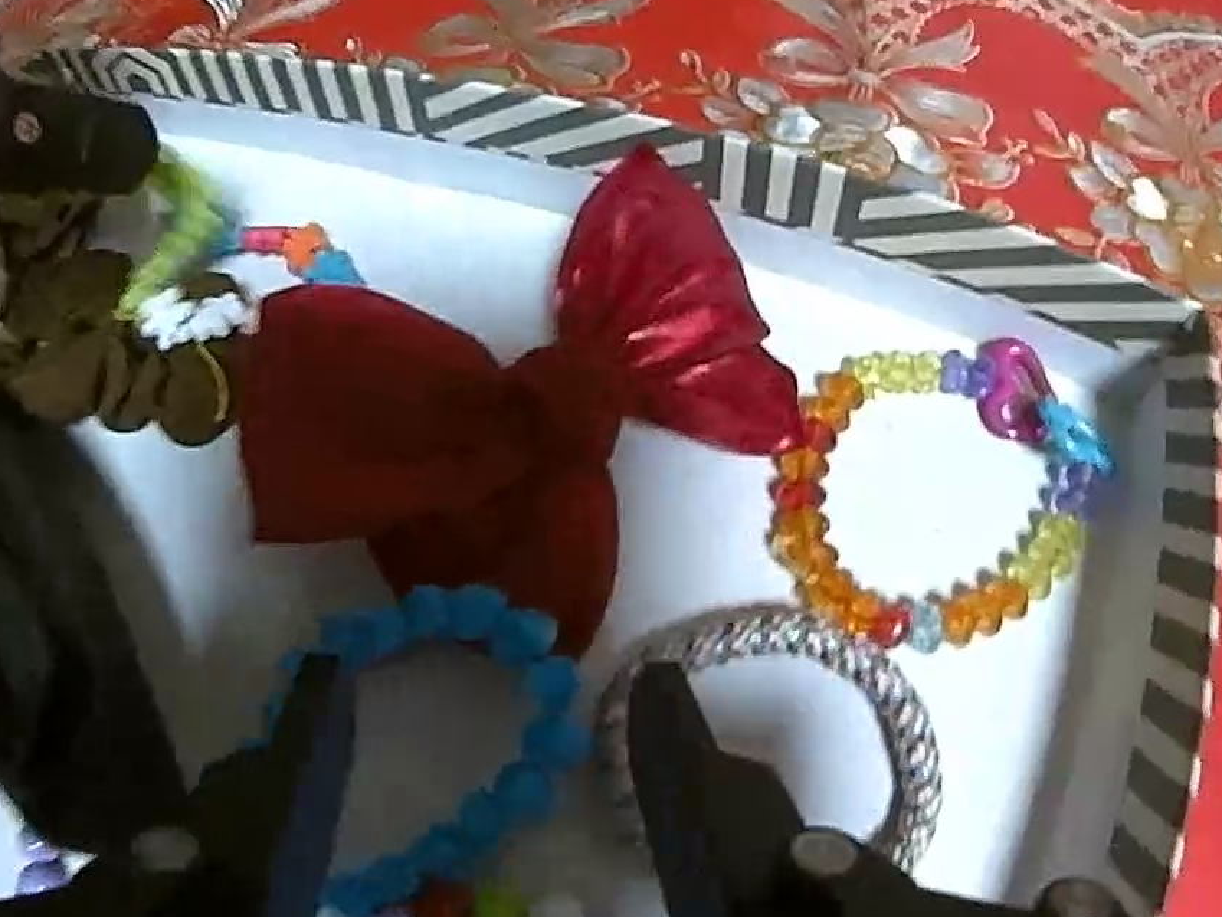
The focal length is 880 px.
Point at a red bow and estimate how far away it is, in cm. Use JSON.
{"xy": [389, 429], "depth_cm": 15.5}
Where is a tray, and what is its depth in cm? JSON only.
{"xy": [1068, 721], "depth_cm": 13.2}
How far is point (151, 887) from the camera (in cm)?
7.4
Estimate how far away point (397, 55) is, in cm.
25.9
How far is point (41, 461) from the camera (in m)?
0.170
